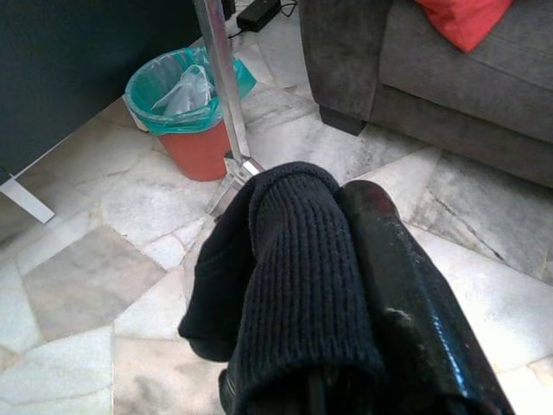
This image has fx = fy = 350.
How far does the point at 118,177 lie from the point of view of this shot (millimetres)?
About 1016 millimetres.
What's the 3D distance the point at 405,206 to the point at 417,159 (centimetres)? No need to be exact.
About 16 centimetres.
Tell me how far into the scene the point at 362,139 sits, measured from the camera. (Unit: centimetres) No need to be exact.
About 103 centimetres.
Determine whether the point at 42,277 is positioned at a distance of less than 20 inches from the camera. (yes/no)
No.
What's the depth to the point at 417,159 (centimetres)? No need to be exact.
About 96 centimetres.
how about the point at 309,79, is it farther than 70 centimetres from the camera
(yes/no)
Yes.
